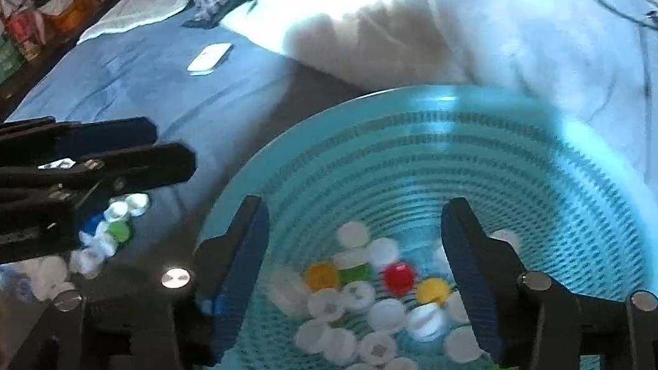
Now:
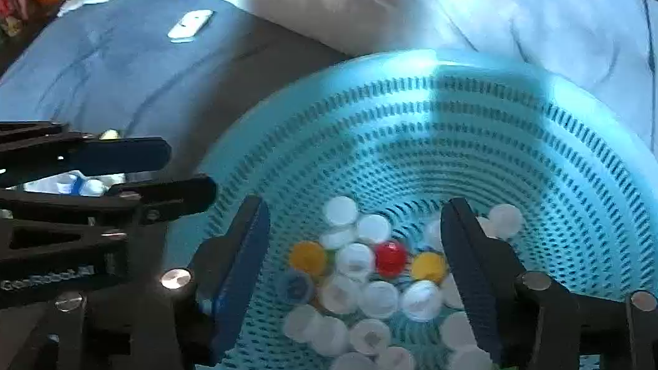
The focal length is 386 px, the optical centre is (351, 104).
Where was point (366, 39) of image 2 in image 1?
[378, 74]
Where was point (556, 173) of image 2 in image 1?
[554, 199]
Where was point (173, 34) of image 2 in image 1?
[192, 66]
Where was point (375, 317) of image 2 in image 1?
[383, 331]
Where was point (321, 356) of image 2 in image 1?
[333, 366]
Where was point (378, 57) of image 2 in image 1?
[388, 92]
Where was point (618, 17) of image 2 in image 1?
[616, 49]
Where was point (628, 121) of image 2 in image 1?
[623, 147]
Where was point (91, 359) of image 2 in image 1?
on the gripper
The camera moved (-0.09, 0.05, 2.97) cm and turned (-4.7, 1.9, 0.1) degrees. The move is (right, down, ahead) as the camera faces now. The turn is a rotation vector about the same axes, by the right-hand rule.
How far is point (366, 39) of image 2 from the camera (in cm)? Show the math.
In image 1: (378, 74)
Lens distortion: small
With the camera's turn undone = (378, 74) rotated by (4.7, -1.9, -0.1) degrees = (365, 42)
Parallax in y = 42 − 39 = 3 px, too small to triangulate
Estimated depth ≈ 54.3 cm
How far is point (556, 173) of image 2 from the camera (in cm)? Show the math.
In image 1: (554, 199)
Lens distortion: too large to triangulate
Estimated depth ≈ 30.5 cm
